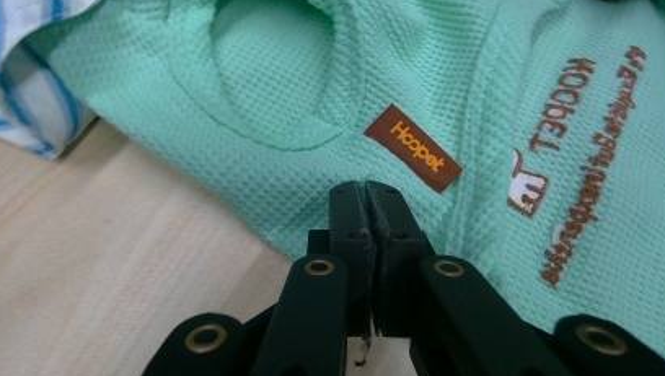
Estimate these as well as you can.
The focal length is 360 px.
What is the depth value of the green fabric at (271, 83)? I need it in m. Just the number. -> 0.110
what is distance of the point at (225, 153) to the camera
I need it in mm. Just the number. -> 97
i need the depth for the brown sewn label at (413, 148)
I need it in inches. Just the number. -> 4.0
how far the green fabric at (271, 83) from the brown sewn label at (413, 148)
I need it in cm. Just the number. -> 4.8
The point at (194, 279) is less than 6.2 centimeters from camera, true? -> No
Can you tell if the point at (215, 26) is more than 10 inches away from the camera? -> No
